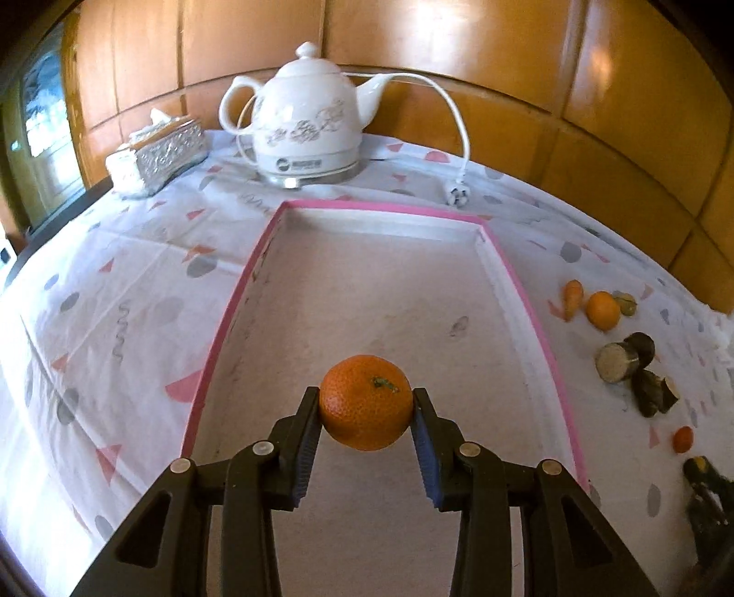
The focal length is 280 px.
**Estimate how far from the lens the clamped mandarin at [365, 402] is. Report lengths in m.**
Around 0.094 metres.

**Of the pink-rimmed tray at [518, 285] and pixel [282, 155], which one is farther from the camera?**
Pixel [282, 155].

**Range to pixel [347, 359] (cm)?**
Around 11.0 centimetres.

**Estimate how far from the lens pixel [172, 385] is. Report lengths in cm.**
Around 14.1 centimetres.

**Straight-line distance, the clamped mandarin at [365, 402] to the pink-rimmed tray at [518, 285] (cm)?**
Around 15.0 centimetres.

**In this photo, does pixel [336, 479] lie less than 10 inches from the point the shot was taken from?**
Yes.

